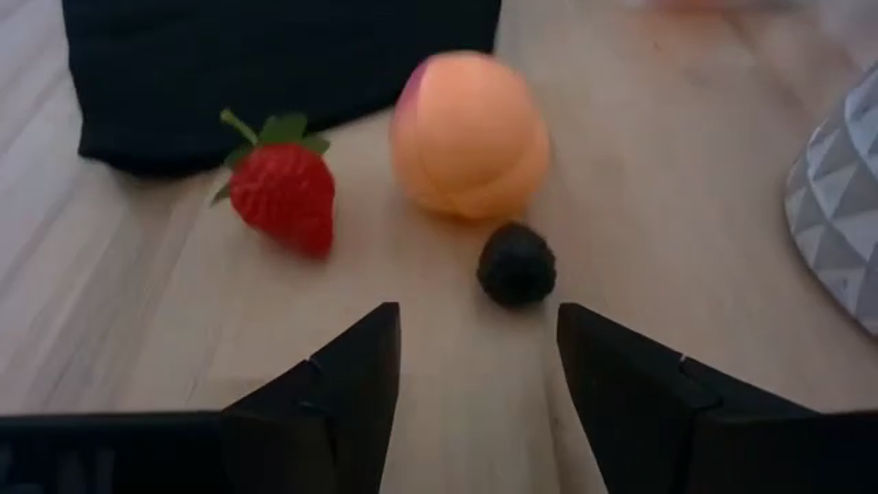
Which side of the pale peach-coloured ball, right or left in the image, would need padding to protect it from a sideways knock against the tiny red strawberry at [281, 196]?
left
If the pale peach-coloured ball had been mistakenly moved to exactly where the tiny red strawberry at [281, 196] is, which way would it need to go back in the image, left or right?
right
